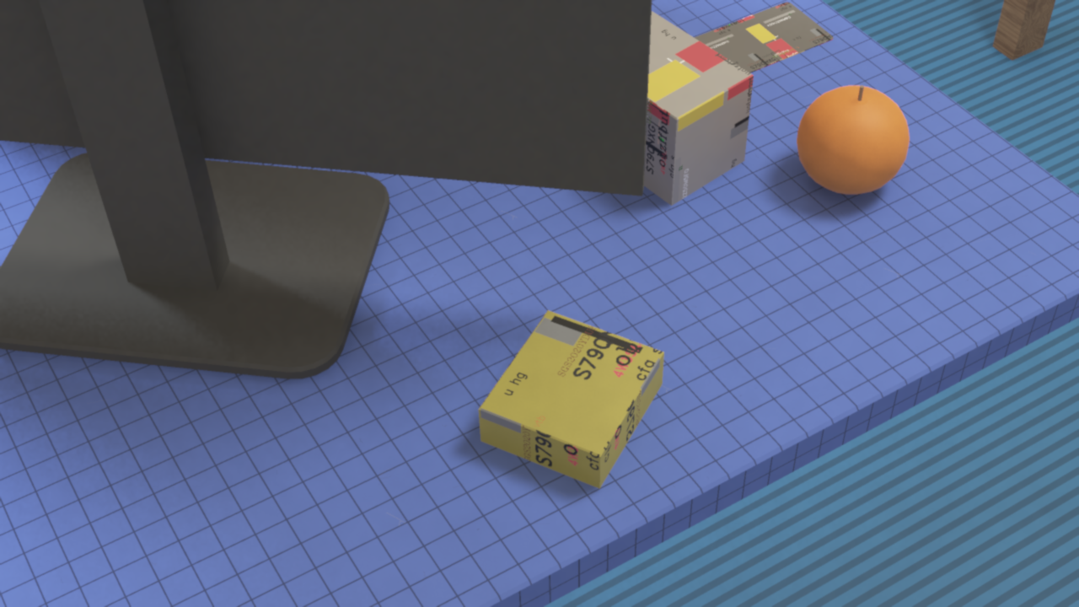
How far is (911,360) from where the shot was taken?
823 mm

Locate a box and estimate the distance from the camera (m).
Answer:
[571,398], 0.771 m

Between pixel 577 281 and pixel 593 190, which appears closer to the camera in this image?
pixel 593 190

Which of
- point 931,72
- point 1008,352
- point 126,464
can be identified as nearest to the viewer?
point 126,464

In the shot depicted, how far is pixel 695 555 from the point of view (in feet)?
5.412

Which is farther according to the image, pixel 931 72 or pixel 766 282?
pixel 931 72

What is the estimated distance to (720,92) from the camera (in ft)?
2.892

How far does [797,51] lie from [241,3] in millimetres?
439

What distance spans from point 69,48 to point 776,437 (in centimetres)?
42.1

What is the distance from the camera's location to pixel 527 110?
2.487 feet

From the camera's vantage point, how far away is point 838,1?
2.392 metres

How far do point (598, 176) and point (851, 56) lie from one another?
0.319m

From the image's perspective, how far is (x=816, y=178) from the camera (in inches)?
35.52

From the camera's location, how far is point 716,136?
2.969 feet

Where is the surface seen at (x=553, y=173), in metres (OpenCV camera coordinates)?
(0.008, -0.070, 0.787)

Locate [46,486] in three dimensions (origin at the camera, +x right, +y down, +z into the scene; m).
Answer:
(-0.261, 0.097, 0.773)

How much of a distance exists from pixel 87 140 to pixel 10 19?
7.3 centimetres

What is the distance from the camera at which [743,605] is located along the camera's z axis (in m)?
1.603
